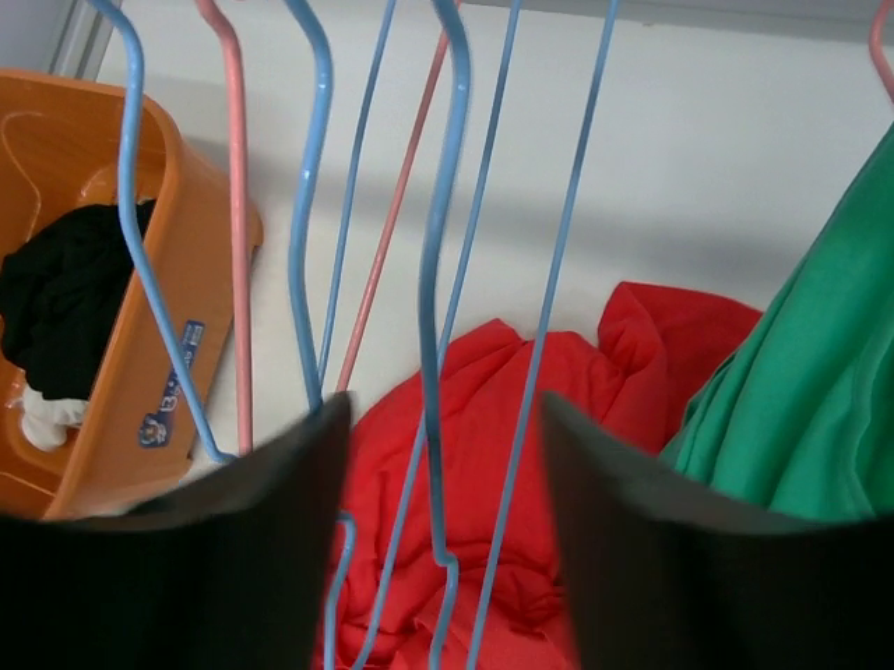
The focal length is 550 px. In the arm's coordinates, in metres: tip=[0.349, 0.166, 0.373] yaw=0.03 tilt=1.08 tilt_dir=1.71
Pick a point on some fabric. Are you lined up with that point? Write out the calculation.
Fabric: pixel (789, 429)
Going straight down, the gripper lands at: (532, 434)
Error right in the picture ≈ 0.146 m
Error up in the picture ≈ -0.003 m
Picture right, in the arm's axes = (cos(yaw), sin(yaw)) = (cos(0.03), sin(0.03)) = (1.000, 0.030)
Picture up, in the arm's axes = (-sin(yaw), cos(yaw)) = (-0.030, 1.000)
Move = error right × picture right + error up × picture up = 0.146 × (1.000, 0.030) + (-0.003) × (-0.030, 1.000) = (0.146, 0.001) m
New position = tip + move = (0.349, 0.166) + (0.146, 0.001) = (0.495, 0.167) m
Length of the move = √(0.146² + 0.001²) = 0.146 m
Lined up (within 0.02 m)? 0.146 ≥ 0.02, so no
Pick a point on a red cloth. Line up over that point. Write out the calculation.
Red cloth: pixel (665, 338)
Going straight down, the gripper lands at: (532, 434)
Error right in the picture ≈ 0.115 m
Error up in the picture ≈ 0.077 m
Picture right, in the arm's axes = (cos(yaw), sin(yaw)) = (cos(0.03), sin(0.03)) = (1.000, 0.030)
Picture up, in the arm's axes = (-sin(yaw), cos(yaw)) = (-0.030, 1.000)
Move = error right × picture right + error up × picture up = 0.115 × (1.000, 0.030) + 0.077 × (-0.030, 1.000) = (0.113, 0.080) m
New position = tip + move = (0.349, 0.166) + (0.113, 0.080) = (0.462, 0.246) m
Length of the move = √(0.113² + 0.080²) = 0.138 m
Lined up before moving (within 0.02 m)? 0.138 ≥ 0.02, so no
